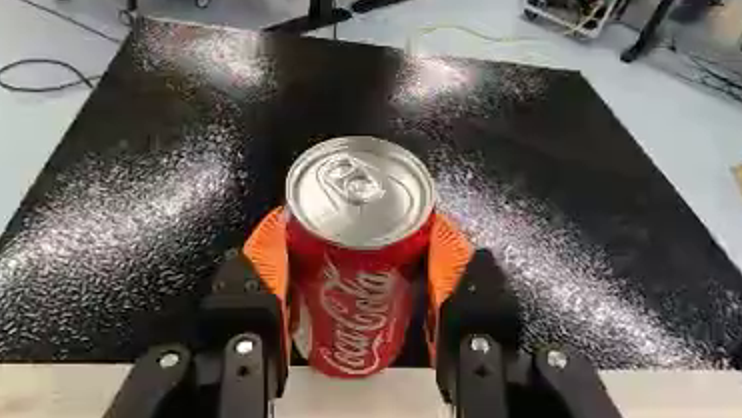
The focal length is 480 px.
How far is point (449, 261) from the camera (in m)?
0.14
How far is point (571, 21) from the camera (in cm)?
269.8
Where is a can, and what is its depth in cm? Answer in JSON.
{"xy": [361, 193], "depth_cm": 14.0}
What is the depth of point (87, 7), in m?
2.03
